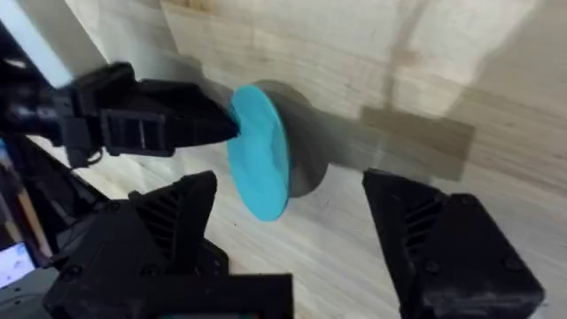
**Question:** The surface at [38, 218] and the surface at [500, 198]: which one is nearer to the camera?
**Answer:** The surface at [500, 198]

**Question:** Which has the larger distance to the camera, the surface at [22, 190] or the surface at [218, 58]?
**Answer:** The surface at [22, 190]

